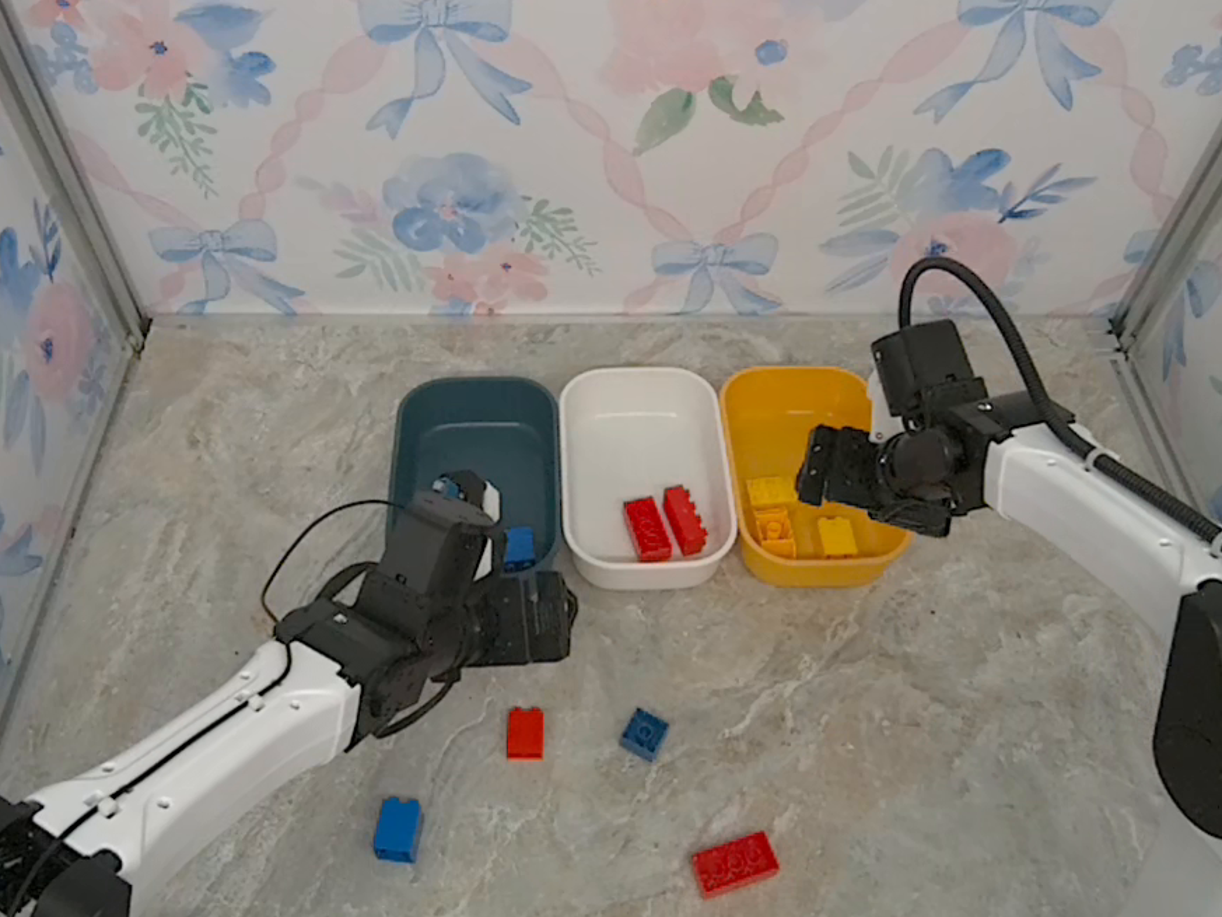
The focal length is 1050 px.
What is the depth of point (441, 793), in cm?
88.3
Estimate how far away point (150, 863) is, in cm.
45.7
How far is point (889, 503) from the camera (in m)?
0.840
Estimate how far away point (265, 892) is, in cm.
83.4
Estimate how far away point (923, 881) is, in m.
0.841
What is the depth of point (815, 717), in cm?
92.7
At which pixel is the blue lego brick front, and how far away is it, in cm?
(398, 821), 85.3 cm
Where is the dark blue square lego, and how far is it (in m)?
(644, 731), 0.899 m
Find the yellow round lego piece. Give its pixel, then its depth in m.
(771, 524), 1.006 m
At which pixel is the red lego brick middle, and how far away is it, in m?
(692, 532), 1.024 m
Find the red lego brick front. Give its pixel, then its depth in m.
(725, 868), 0.832 m
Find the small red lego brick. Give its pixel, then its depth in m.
(527, 727), 0.915 m
